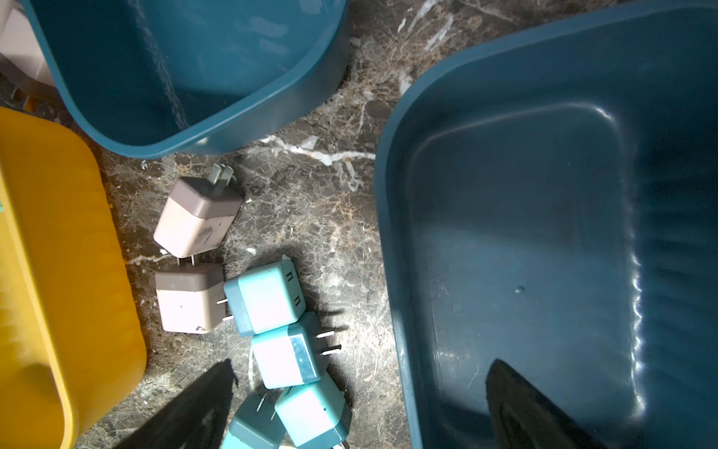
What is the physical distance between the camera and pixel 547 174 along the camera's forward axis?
162 millimetres

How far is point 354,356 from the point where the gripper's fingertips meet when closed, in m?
0.111

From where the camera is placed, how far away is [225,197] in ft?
0.576

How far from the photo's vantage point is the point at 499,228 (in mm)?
170

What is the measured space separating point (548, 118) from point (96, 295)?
331 millimetres

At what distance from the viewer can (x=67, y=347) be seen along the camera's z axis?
16.1 centimetres

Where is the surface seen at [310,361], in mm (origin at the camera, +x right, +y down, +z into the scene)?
(-31, 85, 174)

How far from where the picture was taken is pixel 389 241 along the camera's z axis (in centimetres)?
11.8

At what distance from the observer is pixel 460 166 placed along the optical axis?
16.8 cm

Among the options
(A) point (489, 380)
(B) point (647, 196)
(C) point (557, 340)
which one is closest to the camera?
(A) point (489, 380)

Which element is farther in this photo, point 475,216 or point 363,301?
point 363,301

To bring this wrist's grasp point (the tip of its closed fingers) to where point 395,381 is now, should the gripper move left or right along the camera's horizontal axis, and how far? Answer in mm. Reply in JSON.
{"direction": "right", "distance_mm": 30}

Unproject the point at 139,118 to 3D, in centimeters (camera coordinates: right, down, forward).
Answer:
(-13.8, -6.5, 16.1)

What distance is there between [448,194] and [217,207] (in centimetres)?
15.5

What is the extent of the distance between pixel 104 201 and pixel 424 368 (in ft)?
0.910

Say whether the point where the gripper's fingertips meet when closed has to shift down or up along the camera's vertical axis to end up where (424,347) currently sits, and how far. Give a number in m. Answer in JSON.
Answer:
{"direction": "down", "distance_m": 0.028}

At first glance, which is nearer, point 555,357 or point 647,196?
point 647,196

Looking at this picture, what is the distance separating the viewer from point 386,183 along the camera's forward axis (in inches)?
4.69

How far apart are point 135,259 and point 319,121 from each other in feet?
0.632

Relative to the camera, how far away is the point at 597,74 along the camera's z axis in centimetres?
12.9

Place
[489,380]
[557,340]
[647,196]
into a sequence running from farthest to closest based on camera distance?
1. [557,340]
2. [647,196]
3. [489,380]

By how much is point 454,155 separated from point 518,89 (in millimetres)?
46

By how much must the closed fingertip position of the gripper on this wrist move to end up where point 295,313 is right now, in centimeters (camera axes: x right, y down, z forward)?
(-4.3, 0.5, 8.2)

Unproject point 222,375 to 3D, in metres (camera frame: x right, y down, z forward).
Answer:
(-0.046, 0.048, 0.088)

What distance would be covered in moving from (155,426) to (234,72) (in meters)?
0.199

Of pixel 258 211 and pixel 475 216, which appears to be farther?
pixel 258 211

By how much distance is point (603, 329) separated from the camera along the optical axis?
0.168 m
